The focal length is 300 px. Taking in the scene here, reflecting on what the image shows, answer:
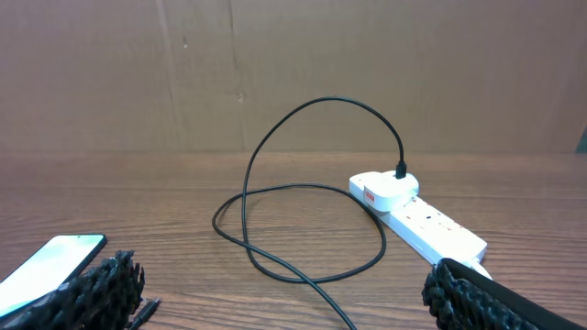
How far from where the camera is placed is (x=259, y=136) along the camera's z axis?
2.080 ft

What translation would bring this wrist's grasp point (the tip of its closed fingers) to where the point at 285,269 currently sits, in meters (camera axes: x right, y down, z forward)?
(-0.006, 0.086, 0.247)

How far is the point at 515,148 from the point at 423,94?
224mm

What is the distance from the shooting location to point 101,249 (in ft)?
1.255

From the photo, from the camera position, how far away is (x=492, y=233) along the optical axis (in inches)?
14.88

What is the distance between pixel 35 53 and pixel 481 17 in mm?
852

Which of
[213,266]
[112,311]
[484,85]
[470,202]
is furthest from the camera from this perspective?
[484,85]

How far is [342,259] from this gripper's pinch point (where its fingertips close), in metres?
0.273

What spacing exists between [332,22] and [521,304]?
53.8 cm

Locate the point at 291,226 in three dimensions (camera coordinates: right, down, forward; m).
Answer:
(0.001, 0.086, 0.408)

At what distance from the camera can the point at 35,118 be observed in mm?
672

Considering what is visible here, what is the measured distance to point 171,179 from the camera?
0.551 m

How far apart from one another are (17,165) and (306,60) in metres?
0.656

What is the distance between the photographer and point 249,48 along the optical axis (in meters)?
0.557

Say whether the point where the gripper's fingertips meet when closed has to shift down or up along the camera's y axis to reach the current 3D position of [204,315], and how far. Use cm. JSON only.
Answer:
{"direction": "down", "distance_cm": 11.5}

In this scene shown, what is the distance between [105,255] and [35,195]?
10.34 inches

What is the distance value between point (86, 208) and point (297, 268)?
36.3 cm

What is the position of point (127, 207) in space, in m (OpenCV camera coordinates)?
(-0.260, 0.069, 0.470)

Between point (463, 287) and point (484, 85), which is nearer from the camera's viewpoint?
point (463, 287)

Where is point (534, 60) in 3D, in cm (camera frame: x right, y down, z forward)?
(42.8, -18.1, 51.7)

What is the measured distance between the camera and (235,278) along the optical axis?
33.2 cm

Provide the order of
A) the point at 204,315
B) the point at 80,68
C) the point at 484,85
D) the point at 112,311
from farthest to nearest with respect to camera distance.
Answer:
the point at 80,68
the point at 484,85
the point at 204,315
the point at 112,311

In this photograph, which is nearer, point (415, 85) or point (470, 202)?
point (470, 202)

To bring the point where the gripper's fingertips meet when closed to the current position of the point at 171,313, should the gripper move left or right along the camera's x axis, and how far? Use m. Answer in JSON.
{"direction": "left", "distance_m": 0.119}

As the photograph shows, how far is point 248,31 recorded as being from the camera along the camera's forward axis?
0.545m

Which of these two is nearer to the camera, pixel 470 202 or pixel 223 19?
pixel 470 202

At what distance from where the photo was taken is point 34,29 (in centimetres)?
58.1
